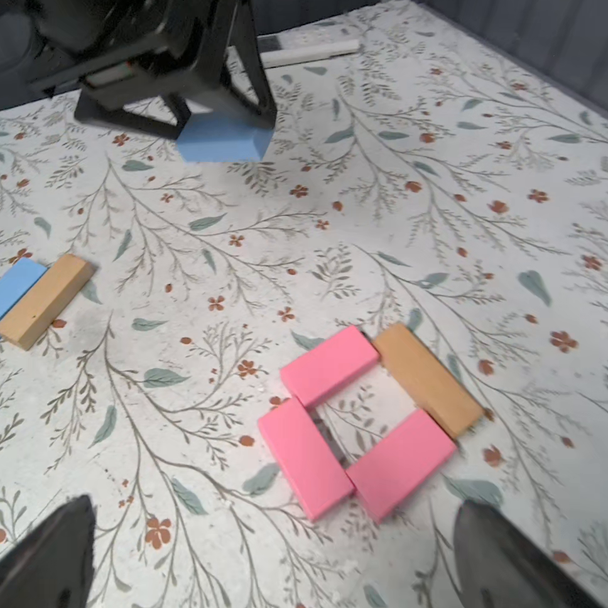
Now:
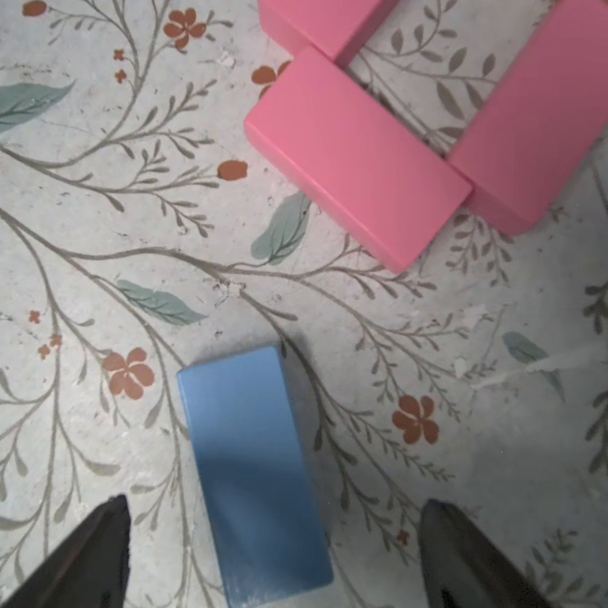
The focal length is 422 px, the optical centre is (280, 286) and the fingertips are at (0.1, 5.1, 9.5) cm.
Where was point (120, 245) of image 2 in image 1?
[181, 460]
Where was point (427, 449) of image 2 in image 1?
out of view
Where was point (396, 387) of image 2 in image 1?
[296, 595]
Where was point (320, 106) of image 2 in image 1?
[294, 423]
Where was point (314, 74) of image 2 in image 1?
[295, 408]
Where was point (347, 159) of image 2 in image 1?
[298, 452]
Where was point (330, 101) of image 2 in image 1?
[299, 423]
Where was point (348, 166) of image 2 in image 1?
[298, 456]
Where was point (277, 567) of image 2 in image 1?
out of view
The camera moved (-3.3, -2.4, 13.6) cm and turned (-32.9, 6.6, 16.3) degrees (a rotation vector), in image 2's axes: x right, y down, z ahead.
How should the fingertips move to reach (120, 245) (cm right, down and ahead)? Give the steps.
In image 1: (181, 460)
Lens distortion: small, but non-square pixels can throw off triangulation
Depth by eye ≈ 13.2 cm
Right of the camera = (x - centre x) × depth / focal length = (120 - 280) × 13.2 / 422 = -5.0 cm
Down from the camera = (y - centre y) × depth / focal length = (245 - 286) × 13.2 / 422 = -1.3 cm
From the fingertips = (right, down, depth) - fingertips = (-5.0, -1.3, 13.2) - (0.1, 5.1, 9.5) = (-5.1, -6.4, 3.7) cm
Would closing now pinch that exact spot? no
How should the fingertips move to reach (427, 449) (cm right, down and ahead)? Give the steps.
In image 1: out of view, so can't triangulate
Depth by eye ≈ 12.6 cm
Right of the camera ≈ 4.4 cm
Down from the camera ≈ 4.5 cm
From the fingertips = (right, down, depth) - fingertips = (4.4, 4.5, 12.6) - (0.1, 5.1, 9.5) = (4.3, -0.6, 3.1) cm
Would closing now pinch that exact spot? no
